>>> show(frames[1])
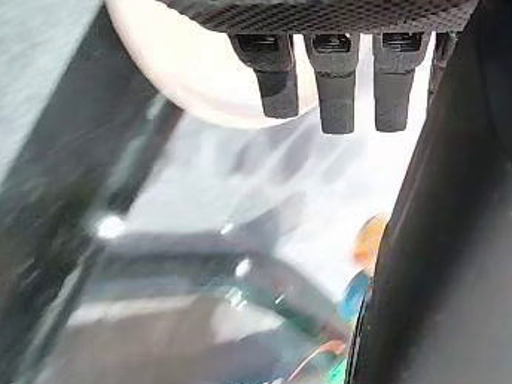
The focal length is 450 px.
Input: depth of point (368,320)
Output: The depth of point (368,320) is 0.09 m.
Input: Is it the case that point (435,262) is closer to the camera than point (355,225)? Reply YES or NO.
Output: YES
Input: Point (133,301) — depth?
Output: Point (133,301) appears at a camera distance of 0.37 m.
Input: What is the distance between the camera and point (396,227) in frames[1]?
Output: Looking through the camera, point (396,227) in frames[1] is about 0.07 m away.
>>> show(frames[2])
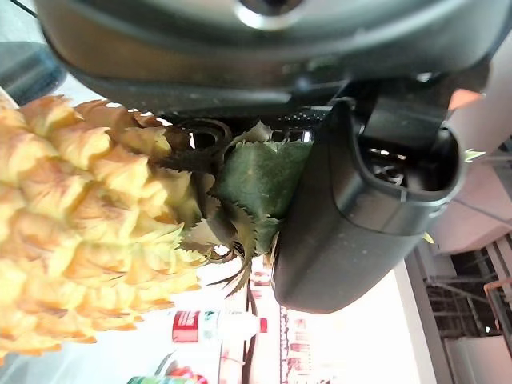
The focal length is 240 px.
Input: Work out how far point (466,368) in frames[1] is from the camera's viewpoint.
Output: The camera's distance to point (466,368) in frames[1] comes out to 0.07 m.
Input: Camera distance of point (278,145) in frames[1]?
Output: The camera sees point (278,145) in frames[1] at a depth of 0.40 m.
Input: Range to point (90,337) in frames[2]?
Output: The depth of point (90,337) in frames[2] is 0.10 m.
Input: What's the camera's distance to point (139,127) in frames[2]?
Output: Judging by eye, point (139,127) in frames[2] is 0.09 m from the camera.
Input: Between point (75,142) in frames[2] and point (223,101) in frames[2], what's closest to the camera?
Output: Looking at point (75,142) in frames[2] and point (223,101) in frames[2], what sits nearer the lens is point (223,101) in frames[2].
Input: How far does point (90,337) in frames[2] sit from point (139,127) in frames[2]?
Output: Measured in 3D, the distance from point (139,127) in frames[2] to point (90,337) in frames[2] is 0.08 m.
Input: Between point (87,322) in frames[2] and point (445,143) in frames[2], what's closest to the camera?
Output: Depth-wise, of point (87,322) in frames[2] and point (445,143) in frames[2], the nearer is point (445,143) in frames[2].
